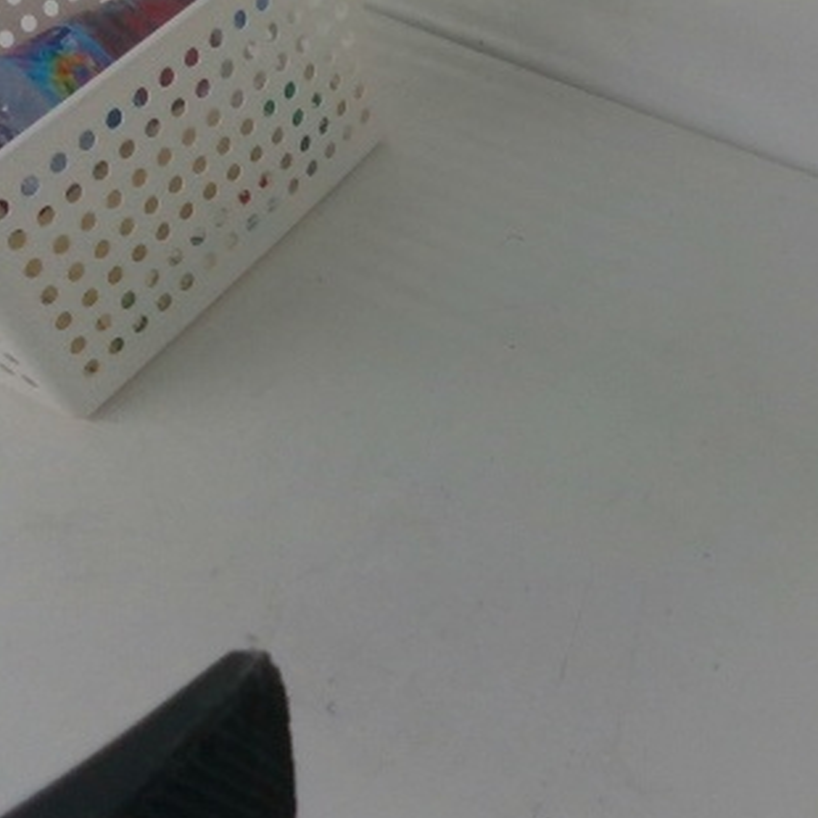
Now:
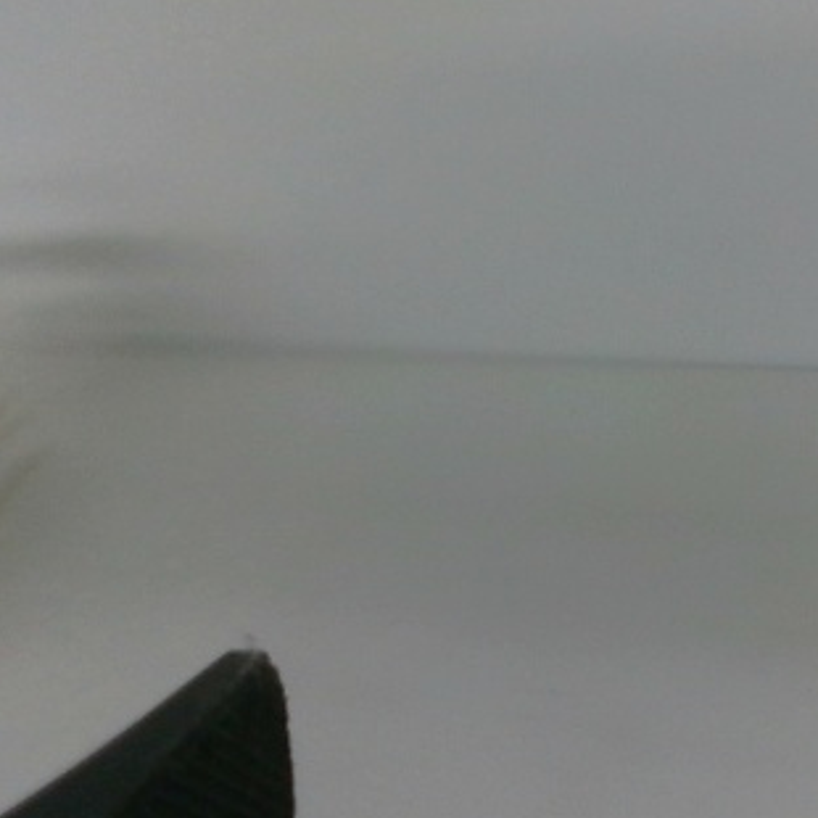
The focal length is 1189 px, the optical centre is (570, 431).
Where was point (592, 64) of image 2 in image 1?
out of view
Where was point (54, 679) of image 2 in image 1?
[383, 399]
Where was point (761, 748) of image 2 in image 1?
out of view
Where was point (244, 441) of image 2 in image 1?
[590, 190]
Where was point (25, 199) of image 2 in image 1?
out of view
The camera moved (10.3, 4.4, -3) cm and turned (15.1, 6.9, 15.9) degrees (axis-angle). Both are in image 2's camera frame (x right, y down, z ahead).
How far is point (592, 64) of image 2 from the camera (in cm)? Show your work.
In image 1: out of view, so can't triangulate
Depth ~ 53.2 cm
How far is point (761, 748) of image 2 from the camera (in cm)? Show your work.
In image 1: out of view, so can't triangulate
Depth ~ 43.6 cm
